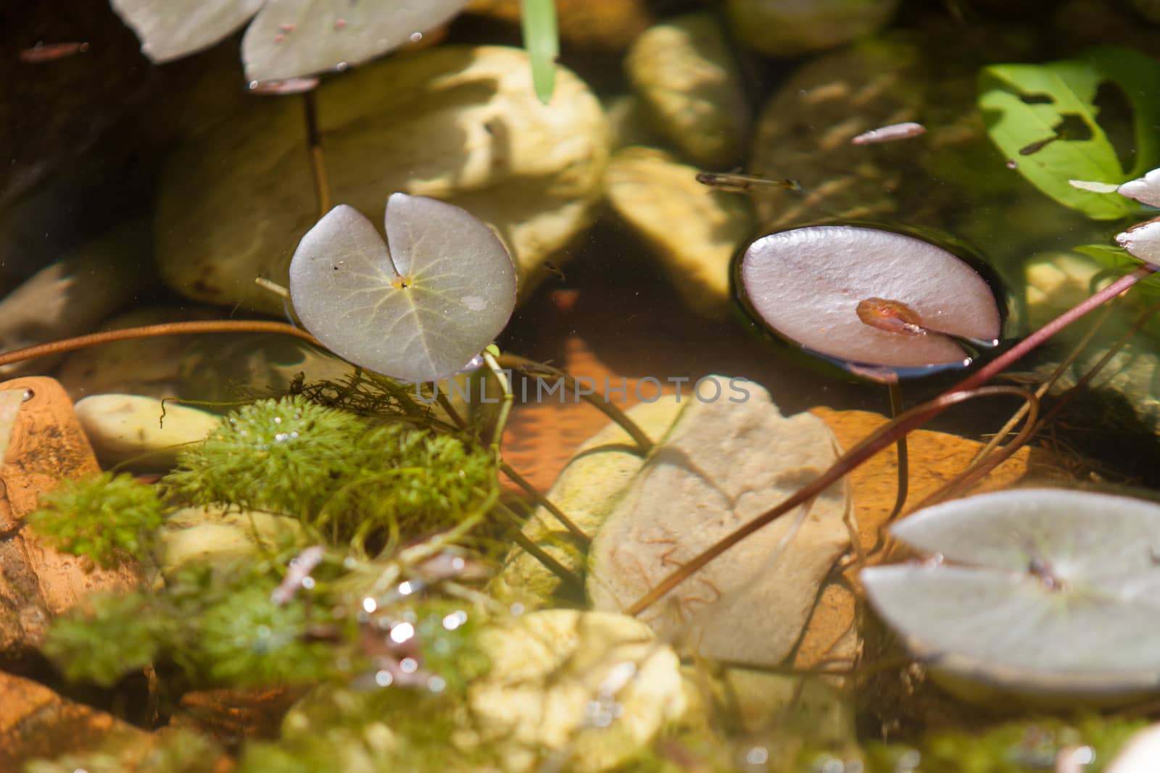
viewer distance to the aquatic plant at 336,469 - 10 inches
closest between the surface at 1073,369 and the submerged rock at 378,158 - the surface at 1073,369
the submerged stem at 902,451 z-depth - 11 inches
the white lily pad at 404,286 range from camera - 11 inches
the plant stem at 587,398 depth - 12 inches
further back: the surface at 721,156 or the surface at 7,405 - the surface at 721,156
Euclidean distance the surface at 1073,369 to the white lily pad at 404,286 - 9 inches
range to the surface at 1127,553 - 9 inches
